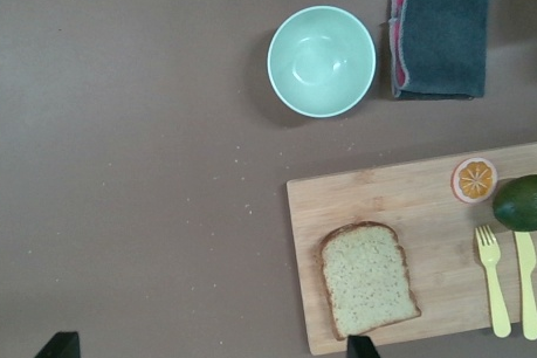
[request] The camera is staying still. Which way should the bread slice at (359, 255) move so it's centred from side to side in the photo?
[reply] left
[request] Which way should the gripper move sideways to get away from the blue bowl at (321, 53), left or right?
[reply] left
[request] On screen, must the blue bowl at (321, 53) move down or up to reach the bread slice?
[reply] down
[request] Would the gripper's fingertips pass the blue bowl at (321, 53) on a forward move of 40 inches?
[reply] Yes.
